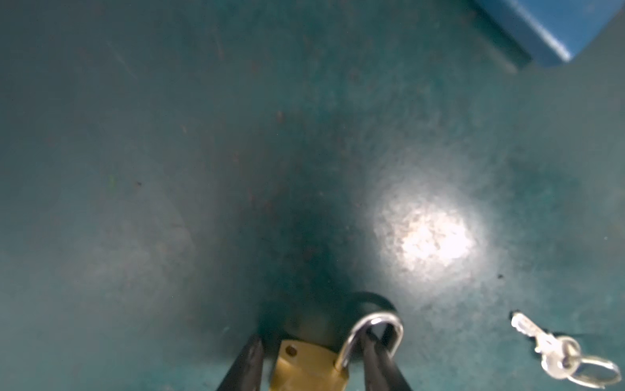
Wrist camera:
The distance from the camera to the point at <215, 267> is 9.0 cm.
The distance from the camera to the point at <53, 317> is 9.7 cm.
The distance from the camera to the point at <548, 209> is 8.2 cm.
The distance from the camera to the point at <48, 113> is 7.7 cm.
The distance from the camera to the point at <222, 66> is 7.3 cm.
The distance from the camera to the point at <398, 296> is 9.2 cm.
